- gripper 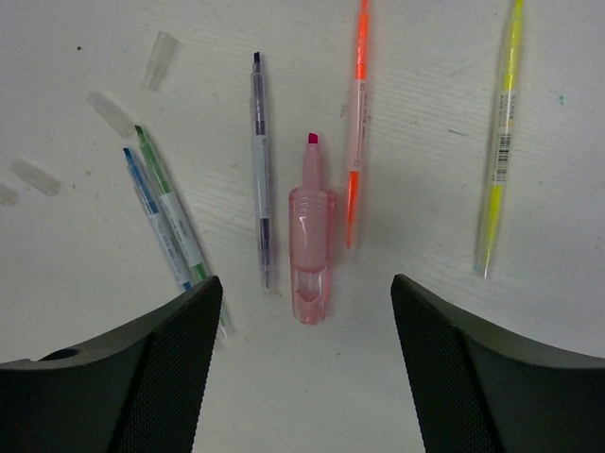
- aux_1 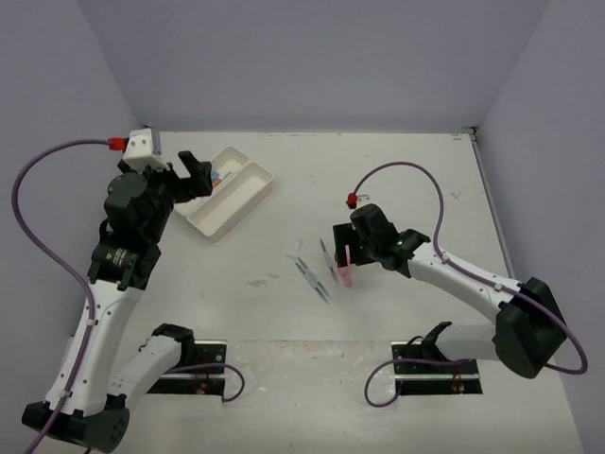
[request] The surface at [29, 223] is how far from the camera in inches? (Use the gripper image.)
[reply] Roughly 10.2 in
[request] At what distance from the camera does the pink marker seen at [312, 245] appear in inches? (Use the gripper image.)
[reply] Roughly 8.5 in
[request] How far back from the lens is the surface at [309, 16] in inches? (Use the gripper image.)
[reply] Roughly 7.8 in
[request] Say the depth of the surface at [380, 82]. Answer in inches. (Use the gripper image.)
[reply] Roughly 7.9 in
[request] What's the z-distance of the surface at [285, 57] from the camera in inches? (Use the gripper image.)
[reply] Roughly 8.1 in
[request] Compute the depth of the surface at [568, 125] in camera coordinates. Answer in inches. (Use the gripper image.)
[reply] Roughly 7.5 in
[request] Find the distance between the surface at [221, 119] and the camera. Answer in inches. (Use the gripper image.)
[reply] Roughly 8.6 in
